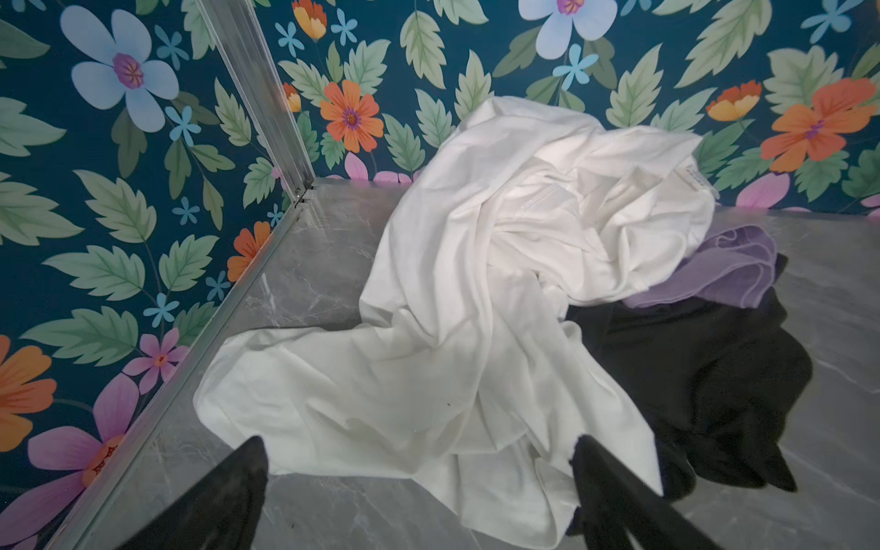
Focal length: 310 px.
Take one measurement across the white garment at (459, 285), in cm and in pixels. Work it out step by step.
Real size ≈ 30.8 cm
Edges: (419, 483), (499, 97)
Apparent size = √((499 - 419)² + (483 - 97)²) = 394 px
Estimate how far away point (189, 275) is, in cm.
35.3
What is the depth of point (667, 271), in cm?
19.8
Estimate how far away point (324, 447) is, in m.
0.20
